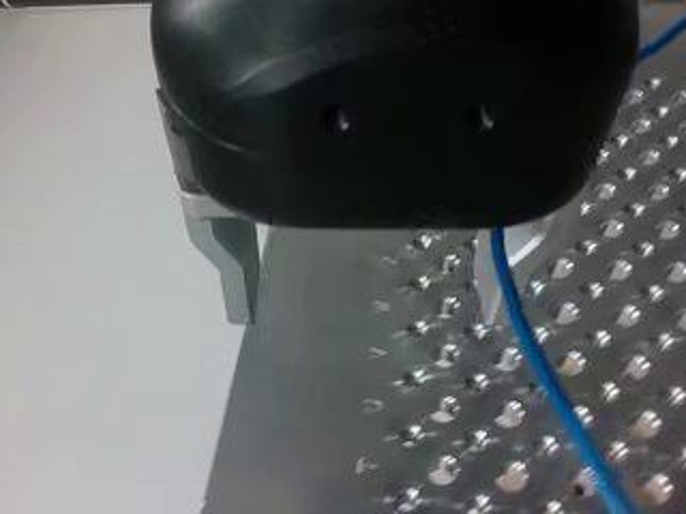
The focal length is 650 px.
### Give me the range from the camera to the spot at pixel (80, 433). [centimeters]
22 cm

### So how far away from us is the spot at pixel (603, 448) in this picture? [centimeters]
20 cm

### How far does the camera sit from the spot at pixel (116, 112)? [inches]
14 in

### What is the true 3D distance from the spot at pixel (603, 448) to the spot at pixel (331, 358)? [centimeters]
9 cm

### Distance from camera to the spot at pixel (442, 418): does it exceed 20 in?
no

